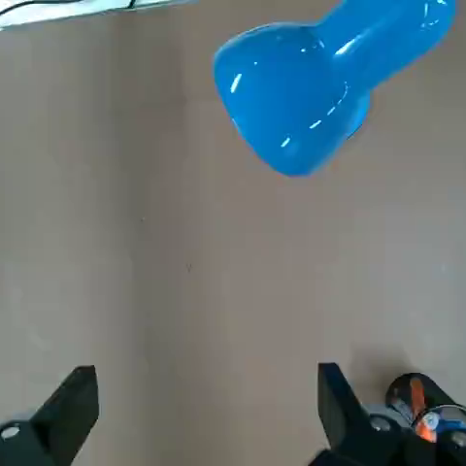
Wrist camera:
In its own camera frame, must the tool tip rise or drop to point straight at the blue lamp?
Up

My fingers vs the blue lamp: how far apart, left to right (cm)?
5 centimetres to the right

Would moving the gripper 3.9 centimetres in its pointing direction leave it still before the blue lamp? Yes or no?
Yes

